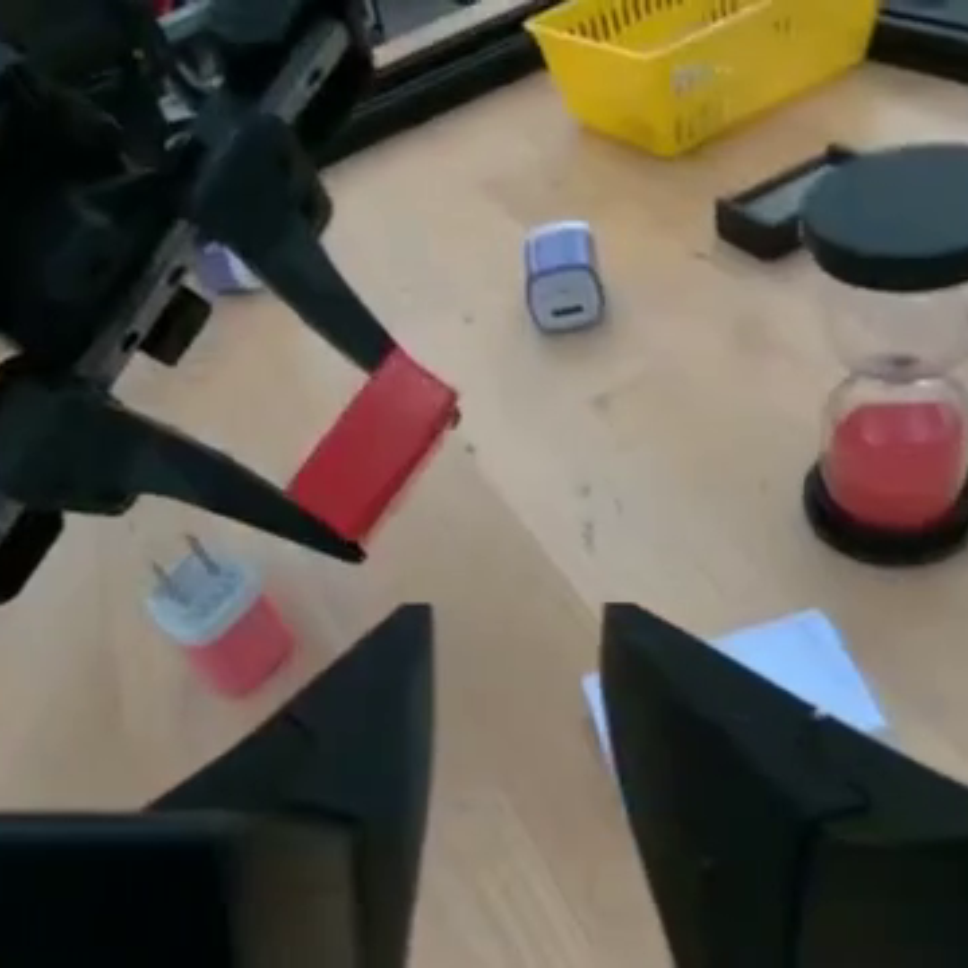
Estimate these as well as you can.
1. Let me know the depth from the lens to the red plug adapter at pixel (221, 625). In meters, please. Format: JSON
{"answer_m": 0.249}
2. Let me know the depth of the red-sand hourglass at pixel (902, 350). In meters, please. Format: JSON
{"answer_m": 0.200}
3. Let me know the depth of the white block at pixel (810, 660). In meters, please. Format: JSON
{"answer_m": 0.208}
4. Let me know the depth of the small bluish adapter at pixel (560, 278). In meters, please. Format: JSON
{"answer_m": 0.340}
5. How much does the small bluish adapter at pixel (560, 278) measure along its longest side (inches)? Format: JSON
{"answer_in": 1.7}
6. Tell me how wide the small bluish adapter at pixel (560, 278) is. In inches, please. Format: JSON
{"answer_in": 1.1}
